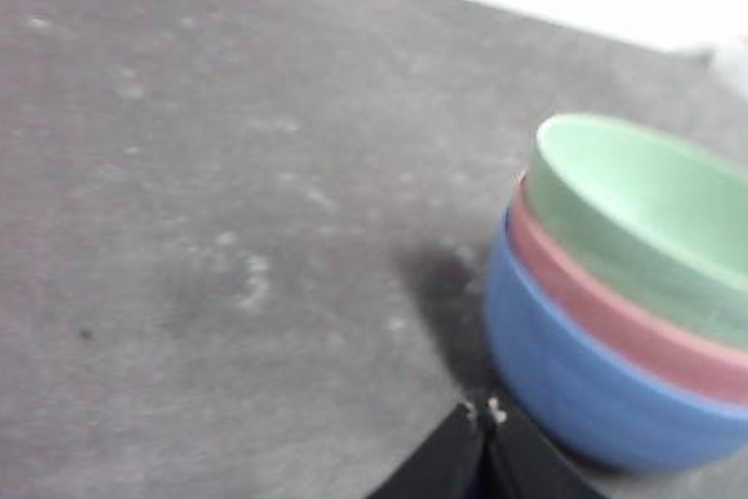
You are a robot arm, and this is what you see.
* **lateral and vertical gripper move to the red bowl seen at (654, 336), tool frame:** Right 5.6 centimetres, then down 3.9 centimetres.
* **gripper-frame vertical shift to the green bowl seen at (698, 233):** Down 4.7 centimetres.
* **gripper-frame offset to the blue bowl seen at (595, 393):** Right 4.1 centimetres, then down 7.0 centimetres, then forward 12.8 centimetres.
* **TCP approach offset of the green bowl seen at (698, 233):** 24.5 centimetres.
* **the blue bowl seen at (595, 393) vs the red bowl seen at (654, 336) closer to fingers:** The red bowl.
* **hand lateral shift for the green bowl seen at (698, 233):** Right 10.7 centimetres.
